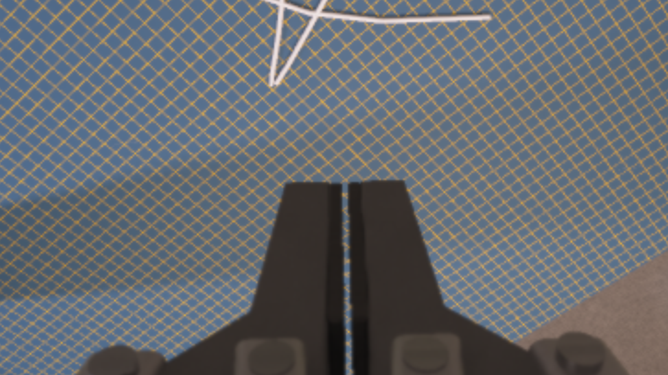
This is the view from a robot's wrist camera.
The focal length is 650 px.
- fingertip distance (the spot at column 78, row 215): 0.376 metres
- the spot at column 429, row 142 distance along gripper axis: 0.288 metres
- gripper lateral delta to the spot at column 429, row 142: right: 0.056 metres
